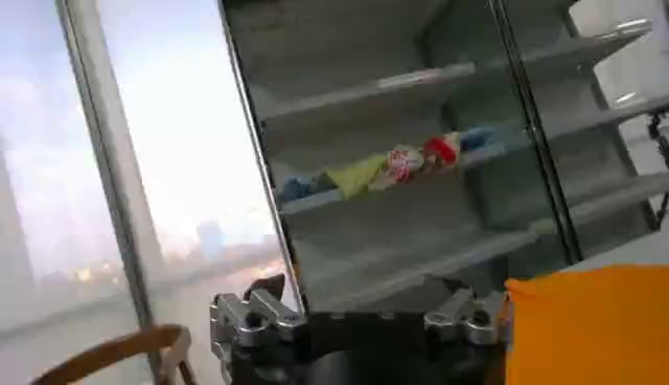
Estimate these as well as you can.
Euclidean point (184,319)–point (116,271) (m): 0.4
point (116,271) distance from viewpoint (m): 1.6
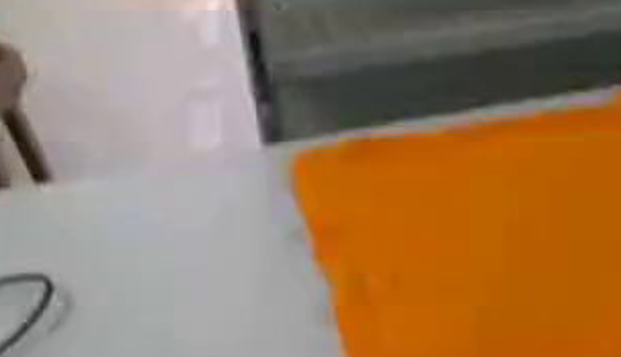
Euclidean point (222,54)–point (431,11) (m): 0.6
point (466,339) distance from viewpoint (m): 0.3
